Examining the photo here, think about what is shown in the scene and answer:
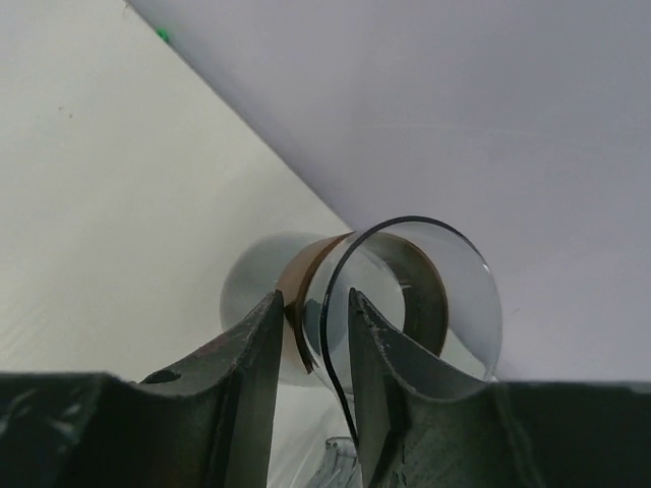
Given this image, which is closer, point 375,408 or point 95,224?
point 375,408

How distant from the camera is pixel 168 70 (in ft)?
0.758

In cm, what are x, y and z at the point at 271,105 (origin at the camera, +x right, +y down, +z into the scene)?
(-3.2, -8.5, 23.7)

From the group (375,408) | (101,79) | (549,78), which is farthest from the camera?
(101,79)

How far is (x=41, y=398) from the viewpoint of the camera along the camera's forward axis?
1.28 inches

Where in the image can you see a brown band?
[425,297]

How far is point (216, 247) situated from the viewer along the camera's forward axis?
0.231 m

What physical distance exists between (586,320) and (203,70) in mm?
267

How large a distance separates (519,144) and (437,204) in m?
0.062

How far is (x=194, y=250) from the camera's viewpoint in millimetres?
226

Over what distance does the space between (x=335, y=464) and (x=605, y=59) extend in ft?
0.795

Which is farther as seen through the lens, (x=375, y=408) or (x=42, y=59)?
(x=42, y=59)

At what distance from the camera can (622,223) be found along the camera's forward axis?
0.527 ft

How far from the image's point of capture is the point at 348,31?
16.6 cm

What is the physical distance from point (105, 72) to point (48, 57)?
1.02 inches

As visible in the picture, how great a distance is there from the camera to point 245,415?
67 mm

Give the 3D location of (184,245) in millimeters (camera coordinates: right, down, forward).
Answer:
(-79, -1, 224)

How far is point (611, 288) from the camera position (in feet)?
0.621
